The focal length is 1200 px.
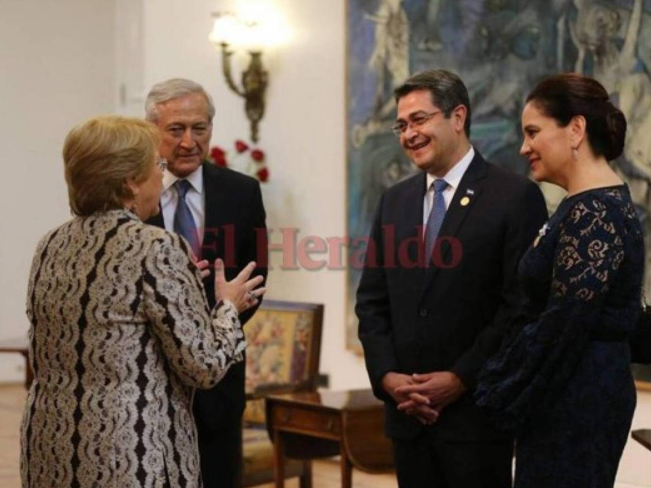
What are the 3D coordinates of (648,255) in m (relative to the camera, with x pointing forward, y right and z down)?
(5.90, 1.59, 0.05)

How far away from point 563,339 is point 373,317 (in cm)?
90

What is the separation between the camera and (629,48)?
5.91 m

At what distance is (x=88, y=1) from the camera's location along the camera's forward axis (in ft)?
37.4

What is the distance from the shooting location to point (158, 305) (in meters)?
2.97

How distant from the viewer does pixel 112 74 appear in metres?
11.5

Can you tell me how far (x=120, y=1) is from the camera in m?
11.3

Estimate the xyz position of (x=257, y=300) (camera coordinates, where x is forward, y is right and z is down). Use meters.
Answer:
(3.64, -0.21, 0.17)

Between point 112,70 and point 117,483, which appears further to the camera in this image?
point 112,70

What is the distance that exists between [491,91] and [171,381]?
3.99 meters

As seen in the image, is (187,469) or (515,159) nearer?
(187,469)

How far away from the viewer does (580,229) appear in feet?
10.3

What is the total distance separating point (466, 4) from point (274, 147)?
1895mm

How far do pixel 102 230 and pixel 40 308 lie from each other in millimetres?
260

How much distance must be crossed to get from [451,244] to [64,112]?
26.7ft

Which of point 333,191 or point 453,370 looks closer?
point 453,370

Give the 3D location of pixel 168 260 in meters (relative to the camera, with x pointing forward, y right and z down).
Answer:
(3.00, -0.39, 0.04)

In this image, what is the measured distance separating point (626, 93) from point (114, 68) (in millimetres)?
6659

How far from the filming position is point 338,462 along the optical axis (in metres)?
7.55

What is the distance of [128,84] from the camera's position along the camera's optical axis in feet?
36.2

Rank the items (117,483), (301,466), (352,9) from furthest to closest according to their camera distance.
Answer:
(352,9) > (301,466) > (117,483)

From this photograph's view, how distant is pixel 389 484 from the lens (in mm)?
6885

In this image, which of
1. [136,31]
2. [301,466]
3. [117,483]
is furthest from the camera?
[136,31]
